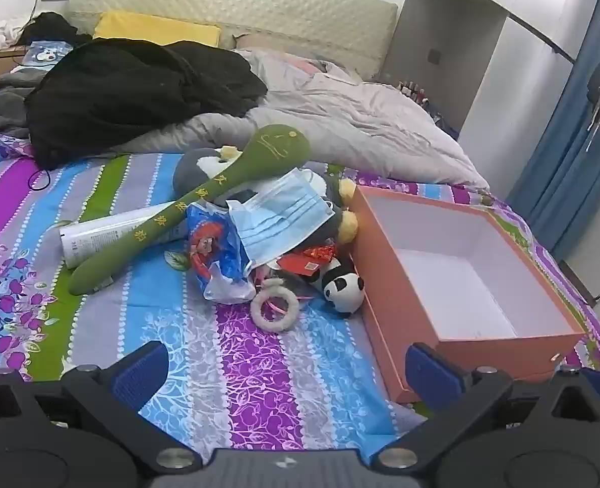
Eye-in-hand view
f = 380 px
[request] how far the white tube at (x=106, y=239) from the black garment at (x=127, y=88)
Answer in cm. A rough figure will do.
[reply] About 36 centimetres
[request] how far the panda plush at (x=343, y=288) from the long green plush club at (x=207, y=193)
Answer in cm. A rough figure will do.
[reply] About 24 centimetres
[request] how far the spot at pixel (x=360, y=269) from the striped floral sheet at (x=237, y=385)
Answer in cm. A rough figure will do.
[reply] About 27 centimetres
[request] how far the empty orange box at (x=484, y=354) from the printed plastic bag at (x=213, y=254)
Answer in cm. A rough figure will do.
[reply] About 36 centimetres
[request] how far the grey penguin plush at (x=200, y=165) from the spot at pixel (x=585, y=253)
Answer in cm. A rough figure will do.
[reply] About 253 centimetres
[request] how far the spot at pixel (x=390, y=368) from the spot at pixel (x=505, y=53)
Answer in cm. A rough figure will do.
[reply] About 206 centimetres
